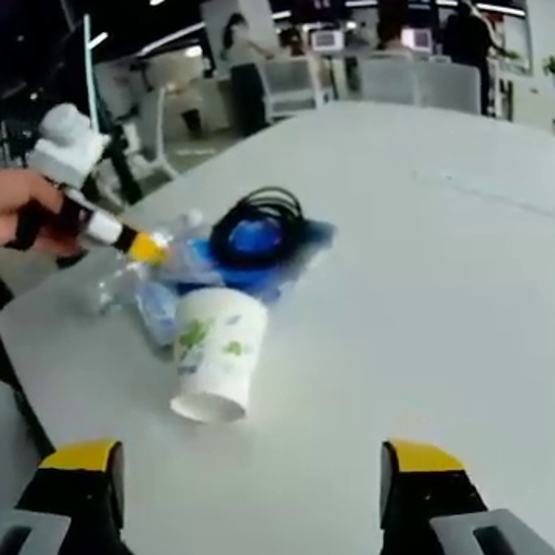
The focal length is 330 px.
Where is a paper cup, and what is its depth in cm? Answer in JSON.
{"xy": [220, 322], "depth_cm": 22.5}
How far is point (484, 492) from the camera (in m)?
0.135
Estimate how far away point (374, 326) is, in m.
0.259
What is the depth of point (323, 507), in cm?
16.6
